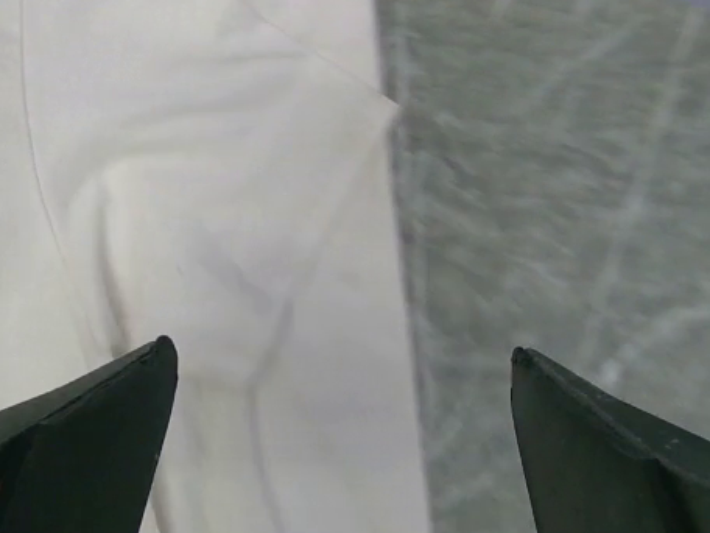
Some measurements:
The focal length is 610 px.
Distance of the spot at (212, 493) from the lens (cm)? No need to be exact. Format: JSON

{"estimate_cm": 31}

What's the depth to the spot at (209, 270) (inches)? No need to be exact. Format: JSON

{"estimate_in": 12}

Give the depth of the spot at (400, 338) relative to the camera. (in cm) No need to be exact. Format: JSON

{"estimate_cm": 34}

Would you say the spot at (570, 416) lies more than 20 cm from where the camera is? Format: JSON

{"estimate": false}

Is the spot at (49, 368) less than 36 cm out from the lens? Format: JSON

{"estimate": true}

